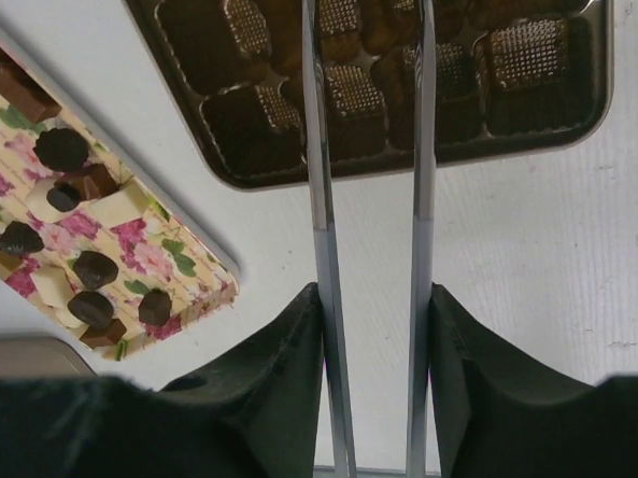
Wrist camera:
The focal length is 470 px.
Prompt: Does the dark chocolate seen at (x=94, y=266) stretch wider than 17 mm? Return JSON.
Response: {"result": true}

